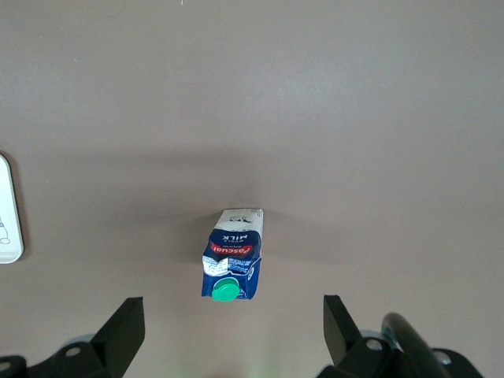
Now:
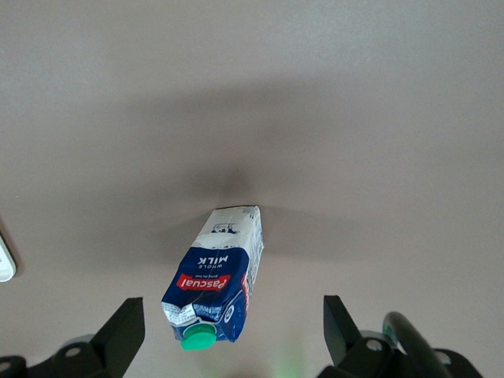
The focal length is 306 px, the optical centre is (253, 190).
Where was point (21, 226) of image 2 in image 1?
[42, 210]
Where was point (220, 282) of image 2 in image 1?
[245, 249]
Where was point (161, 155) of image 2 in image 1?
[189, 159]
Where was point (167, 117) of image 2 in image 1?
[200, 129]
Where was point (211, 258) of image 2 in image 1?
[233, 236]
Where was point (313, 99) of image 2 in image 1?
[314, 130]
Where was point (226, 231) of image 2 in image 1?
[241, 220]
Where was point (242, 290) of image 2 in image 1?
[260, 259]
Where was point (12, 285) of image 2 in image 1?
[12, 270]
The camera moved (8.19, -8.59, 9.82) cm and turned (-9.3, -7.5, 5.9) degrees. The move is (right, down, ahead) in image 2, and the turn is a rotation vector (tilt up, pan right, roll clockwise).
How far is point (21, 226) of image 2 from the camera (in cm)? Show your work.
Same point in image 1: (42, 210)
Lens distortion: small
Corrected for the turn = (42, 210) rotated by (9.3, 7.5, -5.9) degrees = (97, 179)
Parallax in x = 97 - 21 = 76 px
Pixels from centre = 97 - 253 = -156 px
Depth = (focal length * move right - pixels from centre * move ahead) / parallax = (306 * 8.19 - (-156) * 9.82) / 76 = (2506.14 - (-1531.92)) / 76 = 4038.06 / 76 = 53.1 cm
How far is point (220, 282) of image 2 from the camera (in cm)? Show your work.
Same point in image 1: (245, 249)
Lens distortion: small
Corrected for the turn = (245, 249) rotated by (9.3, 7.5, -5.9) degrees = (288, 197)
Parallax in y = 197 - 282 = -85 px
Pixels from centre = 197 - 190 = 7 px
Depth = (focal length * move down - pixels from centre * move ahead) / parallax = (306 * (-8.59) - 7 * 9.82) / (-85) = (-2628.54 - 68.74) / (-85) = -2697.28 / (-85) = 31.7 cm
